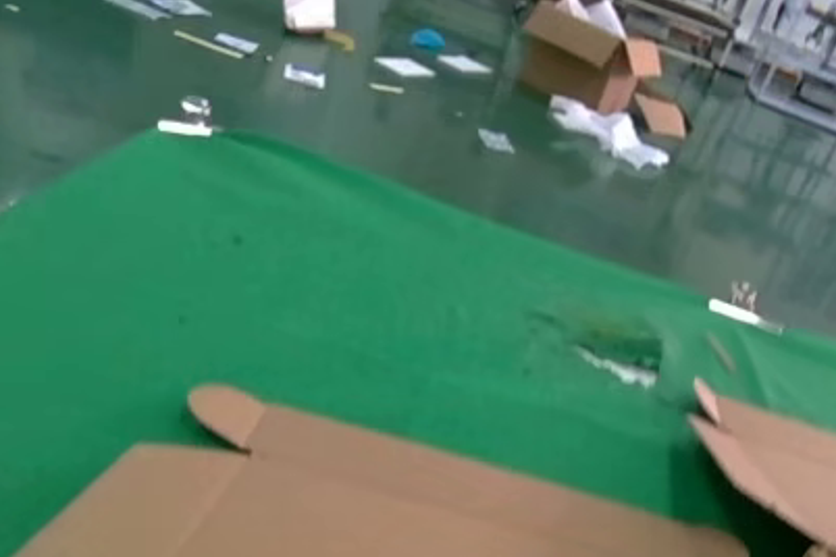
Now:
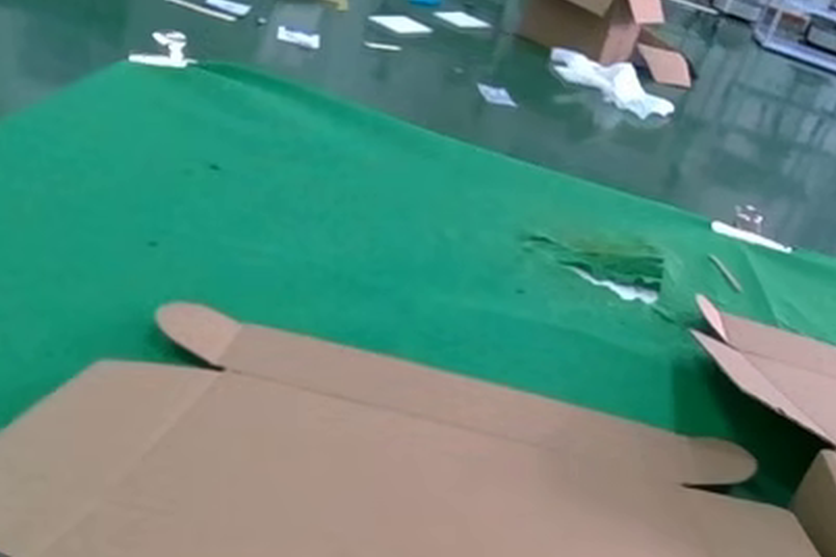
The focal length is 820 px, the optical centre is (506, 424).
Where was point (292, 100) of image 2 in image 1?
[311, 171]
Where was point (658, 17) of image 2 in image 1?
[655, 70]
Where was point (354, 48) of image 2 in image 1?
[358, 89]
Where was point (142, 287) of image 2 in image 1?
[173, 364]
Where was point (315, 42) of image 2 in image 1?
[320, 82]
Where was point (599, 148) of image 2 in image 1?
[594, 194]
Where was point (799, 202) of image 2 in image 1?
[787, 254]
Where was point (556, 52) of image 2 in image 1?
[555, 100]
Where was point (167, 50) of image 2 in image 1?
[193, 118]
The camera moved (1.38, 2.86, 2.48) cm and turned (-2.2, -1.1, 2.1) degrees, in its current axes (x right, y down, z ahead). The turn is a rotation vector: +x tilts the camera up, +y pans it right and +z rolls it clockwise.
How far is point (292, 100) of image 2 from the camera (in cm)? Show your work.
In image 1: (311, 171)
Lens distortion: small
Without the rotation = (311, 171) rotated by (2.2, 1.1, -2.1) degrees = (315, 144)
Disparity in y = 144 − 100 = 44 px
Pixels from centre = 144 − 424 = -280 px
Depth = (focal length × move down − pixels from centre × move ahead) / disparity = (820 × 2.86 − (-280) × 2.48) / 44 = (2345.2 − (-694.4)) / 44 = 3039.6 / 44 = 69.1 cm
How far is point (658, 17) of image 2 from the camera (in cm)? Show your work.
In image 1: (655, 70)
Lens distortion: small
Without the rotation = (655, 70) rotated by (2.2, 1.1, -2.1) degrees = (660, 25)
Disparity in y = 25 − 17 = 8 px, too small to triangulate
Estimated depth ≈ 420.2 cm
